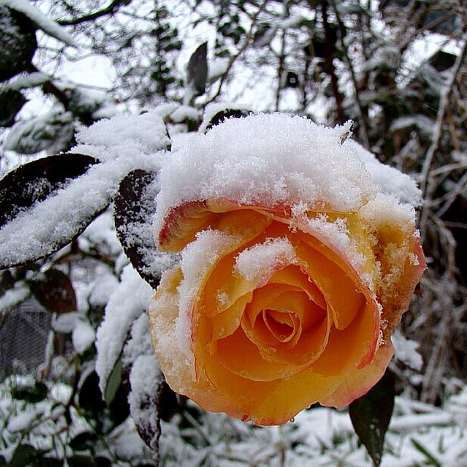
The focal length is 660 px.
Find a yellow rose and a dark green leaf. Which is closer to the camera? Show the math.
Yellow rose: pixel (281, 291), depth ≈ 17.9 cm
Dark green leaf: pixel (24, 192), depth ≈ 22.4 cm
Comparison: 17.9 < 22.4
Closer: yellow rose
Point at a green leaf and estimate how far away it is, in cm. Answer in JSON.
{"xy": [139, 223], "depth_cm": 21.4}
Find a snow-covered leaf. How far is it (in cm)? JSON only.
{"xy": [144, 383], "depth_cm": 25.9}
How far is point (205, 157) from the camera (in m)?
0.184
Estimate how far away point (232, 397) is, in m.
0.186
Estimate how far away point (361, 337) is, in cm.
17.7
